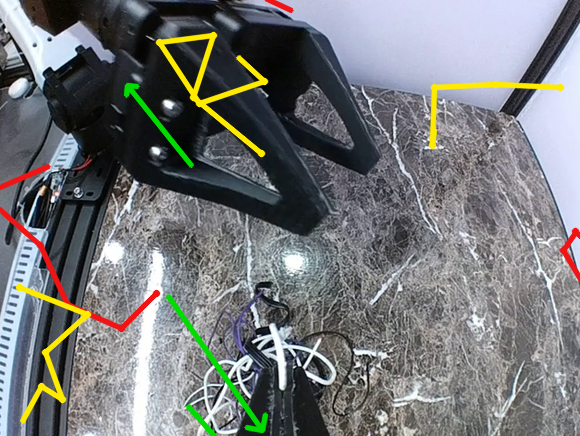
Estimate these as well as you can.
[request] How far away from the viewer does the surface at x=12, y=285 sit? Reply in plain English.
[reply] The camera is 28.6 centimeters from the surface at x=12, y=285.
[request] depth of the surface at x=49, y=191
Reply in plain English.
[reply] Depth: 34.8 centimeters.
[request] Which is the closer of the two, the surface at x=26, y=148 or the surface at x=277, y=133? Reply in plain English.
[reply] The surface at x=277, y=133 is closer.
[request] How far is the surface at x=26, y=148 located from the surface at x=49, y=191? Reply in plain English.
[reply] Close to 13.3 centimeters.
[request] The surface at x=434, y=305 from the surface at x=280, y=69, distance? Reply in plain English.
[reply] approx 30.4 centimeters
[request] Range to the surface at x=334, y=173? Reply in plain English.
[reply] 40.6 centimeters.
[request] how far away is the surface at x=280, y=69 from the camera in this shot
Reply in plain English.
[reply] It's about 15.2 centimeters away.
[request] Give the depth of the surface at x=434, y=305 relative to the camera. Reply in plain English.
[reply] Roughly 33.1 centimeters.
